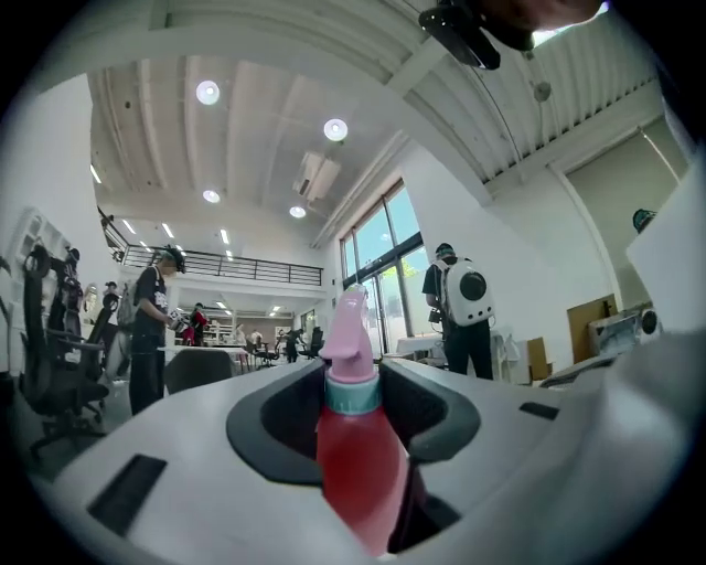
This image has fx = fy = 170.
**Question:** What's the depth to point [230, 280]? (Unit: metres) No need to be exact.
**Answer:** 4.72

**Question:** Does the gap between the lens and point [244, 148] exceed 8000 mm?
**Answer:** no

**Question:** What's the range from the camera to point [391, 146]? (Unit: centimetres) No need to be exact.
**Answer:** 317

